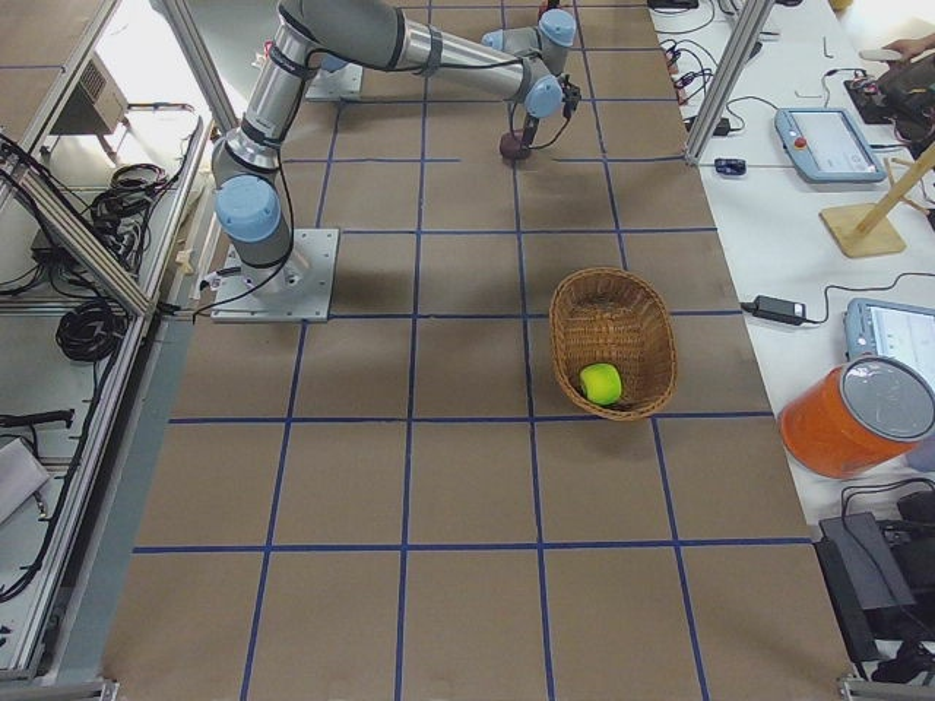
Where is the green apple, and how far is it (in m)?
(601, 383), 0.998 m
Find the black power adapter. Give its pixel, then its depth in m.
(788, 311), 1.246 m
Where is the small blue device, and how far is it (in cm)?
(722, 165), 149.9 cm
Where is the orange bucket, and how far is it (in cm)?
(864, 414), 92.0 cm
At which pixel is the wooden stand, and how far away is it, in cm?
(861, 231), 136.9 cm
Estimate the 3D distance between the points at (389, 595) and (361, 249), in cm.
75.4
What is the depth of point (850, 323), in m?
1.211
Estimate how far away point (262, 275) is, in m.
1.145
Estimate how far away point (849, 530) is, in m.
0.950
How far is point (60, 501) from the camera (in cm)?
162.8
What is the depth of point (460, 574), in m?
0.924
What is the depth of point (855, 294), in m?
1.292
